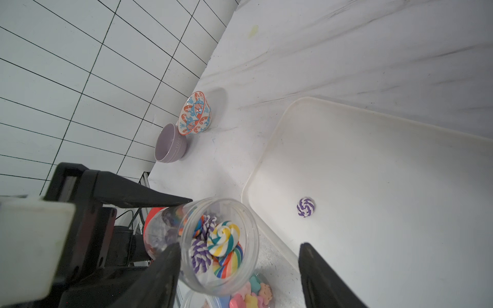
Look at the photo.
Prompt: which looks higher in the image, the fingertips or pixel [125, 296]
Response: The fingertips.

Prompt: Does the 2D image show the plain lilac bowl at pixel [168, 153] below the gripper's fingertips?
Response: Nope.

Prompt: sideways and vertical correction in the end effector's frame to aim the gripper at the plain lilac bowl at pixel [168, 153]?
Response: Left: 20 centimetres / down: 12 centimetres.

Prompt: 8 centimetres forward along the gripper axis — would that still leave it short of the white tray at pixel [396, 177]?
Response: Yep.

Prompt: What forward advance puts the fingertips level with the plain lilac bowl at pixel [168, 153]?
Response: 36 centimetres.

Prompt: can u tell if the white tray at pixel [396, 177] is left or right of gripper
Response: Right.

